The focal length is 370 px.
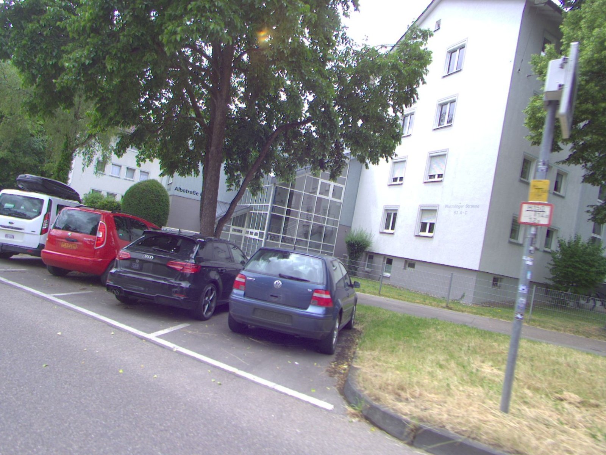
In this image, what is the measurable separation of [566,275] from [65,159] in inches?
1165

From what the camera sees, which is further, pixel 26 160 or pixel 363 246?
pixel 26 160

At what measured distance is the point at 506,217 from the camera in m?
16.2

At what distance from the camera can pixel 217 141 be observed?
1180cm

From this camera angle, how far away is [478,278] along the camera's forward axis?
15.7m

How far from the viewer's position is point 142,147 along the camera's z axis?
14449mm

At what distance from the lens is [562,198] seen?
1788cm

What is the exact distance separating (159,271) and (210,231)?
238 inches

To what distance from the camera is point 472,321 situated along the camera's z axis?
1120 cm

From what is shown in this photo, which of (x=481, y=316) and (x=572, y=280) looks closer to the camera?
(x=481, y=316)

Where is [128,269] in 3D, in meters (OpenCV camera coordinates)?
(-2.89, 0.67, 6.08)

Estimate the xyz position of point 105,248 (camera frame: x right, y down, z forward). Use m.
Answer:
(-4.19, 0.43, 7.78)

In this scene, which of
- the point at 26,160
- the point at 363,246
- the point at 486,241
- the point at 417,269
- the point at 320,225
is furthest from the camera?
the point at 26,160

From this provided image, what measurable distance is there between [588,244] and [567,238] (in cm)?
193

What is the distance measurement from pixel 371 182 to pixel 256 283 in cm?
1872

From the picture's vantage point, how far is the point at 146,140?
14.3 meters

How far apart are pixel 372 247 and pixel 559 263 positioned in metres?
8.91

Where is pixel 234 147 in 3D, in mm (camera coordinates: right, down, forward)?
(-3016, -3353, 16380)

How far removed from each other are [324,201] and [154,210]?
11.0 m

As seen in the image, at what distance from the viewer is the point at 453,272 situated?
16703 millimetres

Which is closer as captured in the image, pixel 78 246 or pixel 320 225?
pixel 78 246

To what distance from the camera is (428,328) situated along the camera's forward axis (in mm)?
8458

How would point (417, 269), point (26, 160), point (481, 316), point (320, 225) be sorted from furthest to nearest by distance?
point (26, 160) > point (320, 225) > point (417, 269) > point (481, 316)
